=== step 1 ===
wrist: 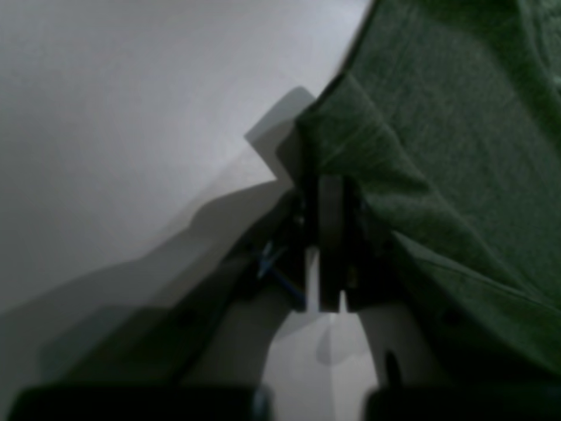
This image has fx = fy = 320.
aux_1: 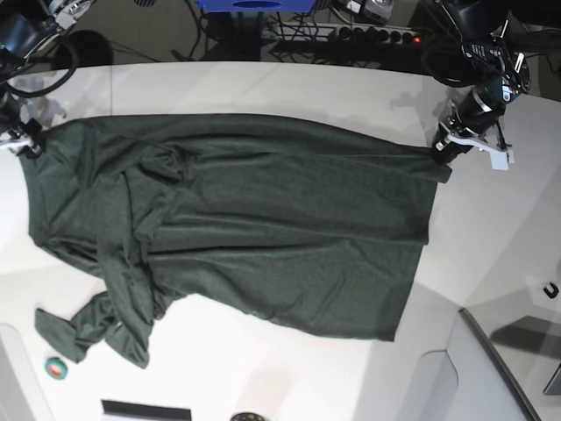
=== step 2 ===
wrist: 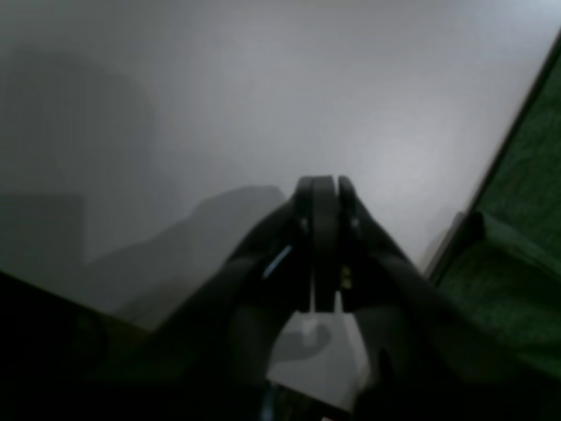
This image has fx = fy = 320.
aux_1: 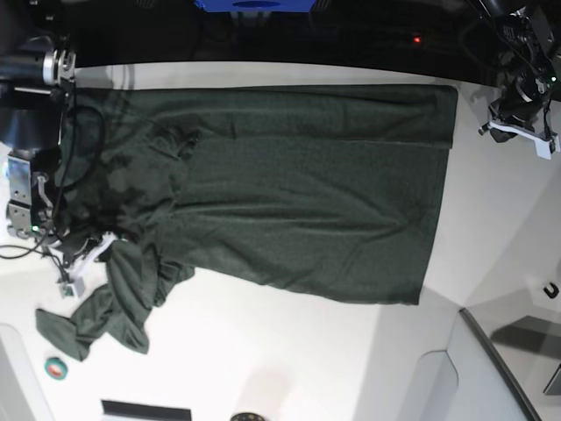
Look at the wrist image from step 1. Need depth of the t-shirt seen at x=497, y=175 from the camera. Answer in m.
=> 0.202
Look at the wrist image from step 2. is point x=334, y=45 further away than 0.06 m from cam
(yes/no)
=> yes
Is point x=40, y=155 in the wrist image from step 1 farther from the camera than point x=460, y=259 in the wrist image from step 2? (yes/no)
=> no
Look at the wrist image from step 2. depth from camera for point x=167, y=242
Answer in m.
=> 0.140
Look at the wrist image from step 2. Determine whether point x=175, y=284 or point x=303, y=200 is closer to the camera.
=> point x=303, y=200
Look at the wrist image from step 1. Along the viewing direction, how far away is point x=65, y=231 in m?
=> 0.099
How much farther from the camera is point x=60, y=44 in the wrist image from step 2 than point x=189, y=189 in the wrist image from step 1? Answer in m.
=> 0.025
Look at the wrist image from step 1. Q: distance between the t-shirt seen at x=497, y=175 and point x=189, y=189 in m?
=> 0.203
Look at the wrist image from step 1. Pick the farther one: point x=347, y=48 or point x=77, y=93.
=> point x=347, y=48
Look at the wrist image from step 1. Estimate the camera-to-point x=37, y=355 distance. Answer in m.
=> 0.097
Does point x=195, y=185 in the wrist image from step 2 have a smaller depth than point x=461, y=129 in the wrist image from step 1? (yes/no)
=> yes
